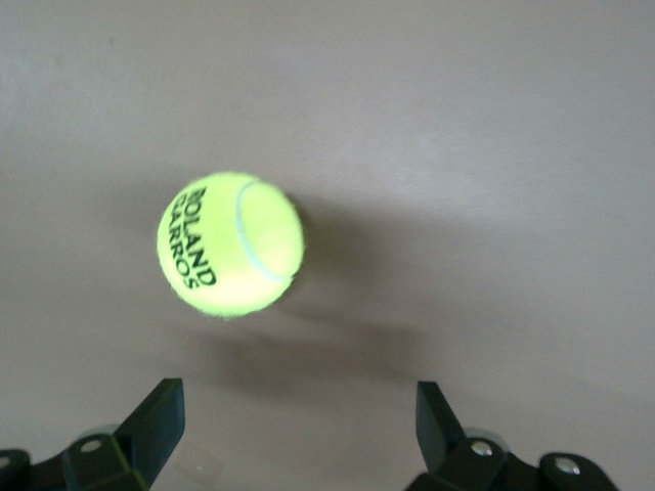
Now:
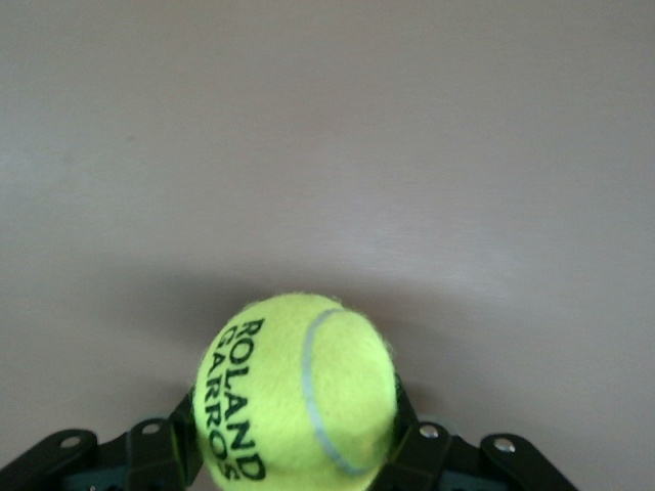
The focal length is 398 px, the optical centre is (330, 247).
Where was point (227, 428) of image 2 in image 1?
[188, 255]
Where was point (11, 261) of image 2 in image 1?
[22, 151]
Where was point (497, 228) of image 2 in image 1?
[415, 115]
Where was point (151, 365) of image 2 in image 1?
[144, 232]
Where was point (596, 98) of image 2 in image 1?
out of view
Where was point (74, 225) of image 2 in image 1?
[68, 120]
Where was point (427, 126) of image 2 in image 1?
[359, 24]
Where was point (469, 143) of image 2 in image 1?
[395, 40]
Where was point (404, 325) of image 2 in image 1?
[338, 196]
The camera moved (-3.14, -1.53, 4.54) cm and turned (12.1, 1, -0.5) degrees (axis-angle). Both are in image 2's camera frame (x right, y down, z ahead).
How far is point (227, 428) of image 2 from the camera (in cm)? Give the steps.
Match in image 1: (188, 255)
Lens distortion: small
With the camera's turn undone = (188, 255) rotated by (-12.1, -1, 0.5) degrees = (176, 340)
Disparity in y = 340 - 428 = -88 px
Pixels from centre = 340 - 247 = 93 px
Depth = (focal length · move down - pixels from centre · move ahead) / disparity = (398 · (-1.53) - 93 · 4.54) / (-88) = (-608.94 - 422.22) / (-88) = -1031.16 / (-88) = 11.7 cm
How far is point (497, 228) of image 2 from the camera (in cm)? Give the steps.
Match in image 1: (415, 115)
Lens distortion: small
With the camera's turn undone = (415, 115) rotated by (-12.1, -1, 0.5) degrees = (405, 204)
Disparity in x = 405 - 497 = -92 px
Pixels from centre = 405 - 330 = 75 px
Depth = (focal length · move right - pixels from centre · move ahead) / disparity = (398 · (-3.14) - 75 · 4.54) / (-92) = (-1249.72 - 340.5) / (-92) = -1590.22 / (-92) = 17.3 cm
